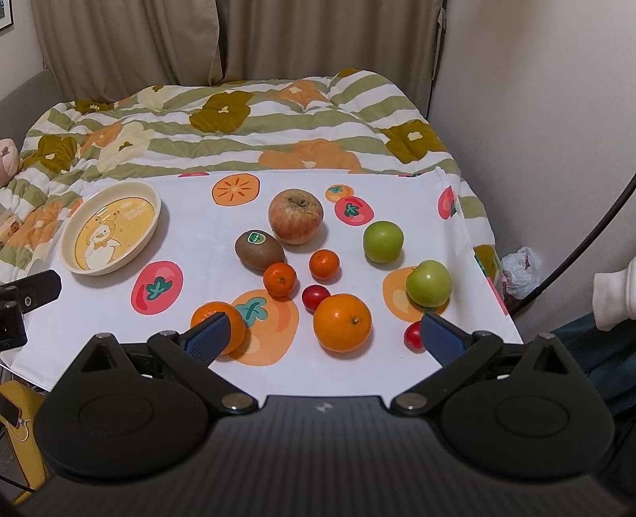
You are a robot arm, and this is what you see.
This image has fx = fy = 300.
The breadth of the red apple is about 0.071 metres.
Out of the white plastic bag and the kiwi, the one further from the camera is the white plastic bag.
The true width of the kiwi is 0.052 metres.
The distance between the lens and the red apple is 0.355 metres.
